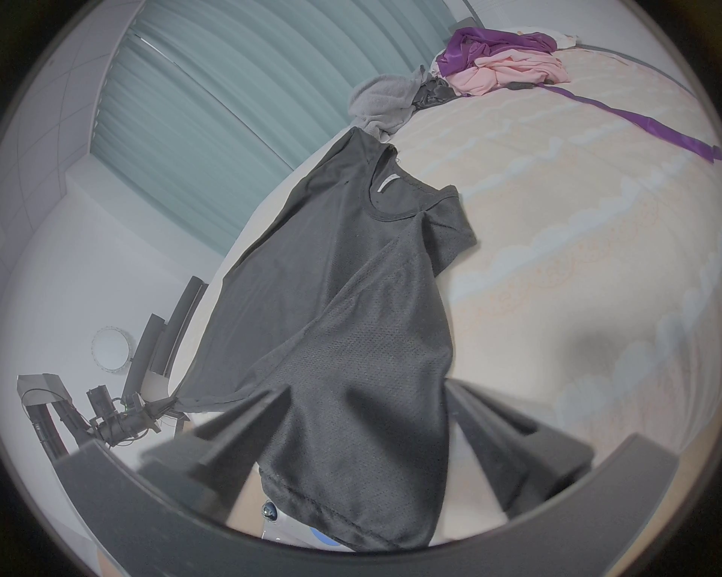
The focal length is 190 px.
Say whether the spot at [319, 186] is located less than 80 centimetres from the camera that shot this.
Yes
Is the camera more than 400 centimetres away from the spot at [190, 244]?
No
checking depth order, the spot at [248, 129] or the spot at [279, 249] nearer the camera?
The spot at [279, 249]
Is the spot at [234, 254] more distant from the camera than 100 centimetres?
No
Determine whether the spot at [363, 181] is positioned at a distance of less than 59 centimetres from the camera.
Yes
